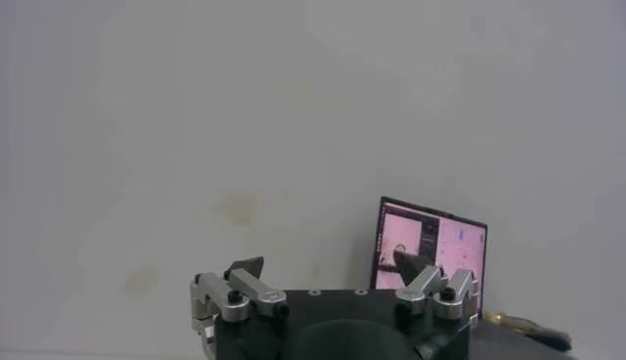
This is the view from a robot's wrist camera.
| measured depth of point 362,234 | 82.9cm |
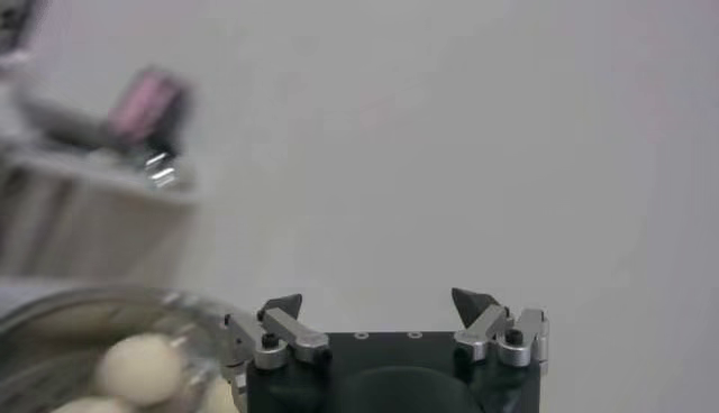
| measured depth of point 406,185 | 64.6cm |
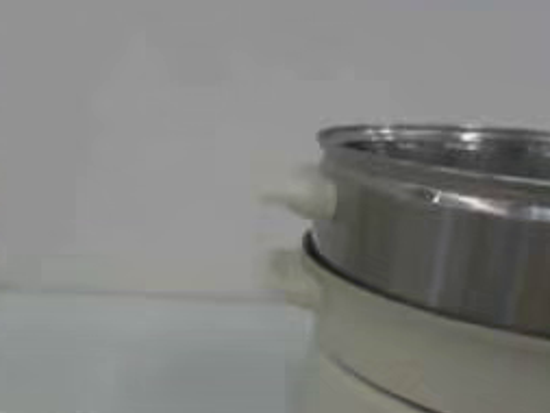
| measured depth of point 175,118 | 75.3cm |
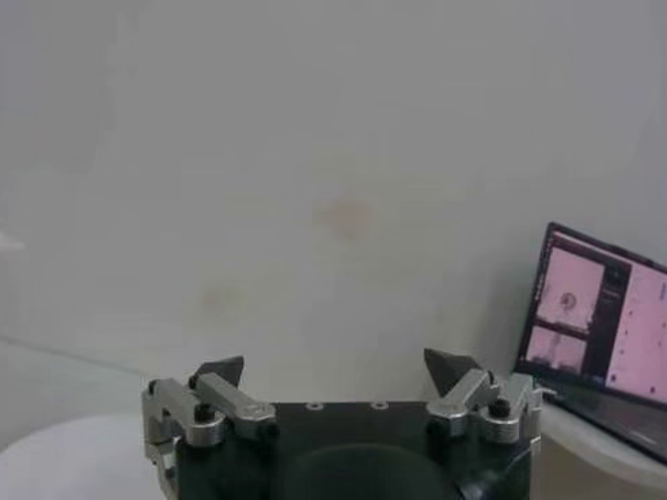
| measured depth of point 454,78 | 78.1cm |
